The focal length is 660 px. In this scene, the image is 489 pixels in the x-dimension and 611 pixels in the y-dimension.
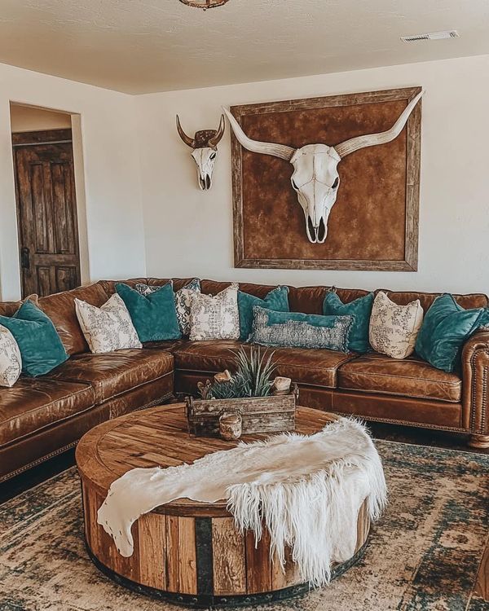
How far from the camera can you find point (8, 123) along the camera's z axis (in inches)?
202

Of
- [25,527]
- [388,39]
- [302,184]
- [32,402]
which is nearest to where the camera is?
[25,527]

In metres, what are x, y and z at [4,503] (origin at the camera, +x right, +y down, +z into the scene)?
(-1.22, 1.01, 3.37)

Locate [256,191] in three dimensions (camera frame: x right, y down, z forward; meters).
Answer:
(0.10, -1.01, 5.87)

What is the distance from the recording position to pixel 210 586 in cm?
245

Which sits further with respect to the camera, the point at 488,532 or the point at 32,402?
the point at 32,402

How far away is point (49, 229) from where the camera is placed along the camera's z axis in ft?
23.4

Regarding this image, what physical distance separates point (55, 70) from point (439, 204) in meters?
3.21

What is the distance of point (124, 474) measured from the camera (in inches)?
104

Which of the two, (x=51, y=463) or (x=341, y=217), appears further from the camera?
(x=341, y=217)

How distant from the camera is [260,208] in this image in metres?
5.87

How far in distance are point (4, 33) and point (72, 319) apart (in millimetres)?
1970

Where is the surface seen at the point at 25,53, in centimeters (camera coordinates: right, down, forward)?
(-155, -178, 469)

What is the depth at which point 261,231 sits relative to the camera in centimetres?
589

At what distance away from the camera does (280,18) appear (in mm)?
3943

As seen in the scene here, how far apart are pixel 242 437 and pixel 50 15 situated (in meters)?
2.64

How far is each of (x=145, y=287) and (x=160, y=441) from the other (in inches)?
105

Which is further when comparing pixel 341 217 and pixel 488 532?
pixel 341 217

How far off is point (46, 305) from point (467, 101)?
3.48m

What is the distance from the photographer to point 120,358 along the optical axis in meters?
4.66

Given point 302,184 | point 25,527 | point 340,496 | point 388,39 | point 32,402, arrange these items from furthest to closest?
point 302,184, point 388,39, point 32,402, point 25,527, point 340,496

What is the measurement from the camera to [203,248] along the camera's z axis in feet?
20.4

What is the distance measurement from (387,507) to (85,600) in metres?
1.49
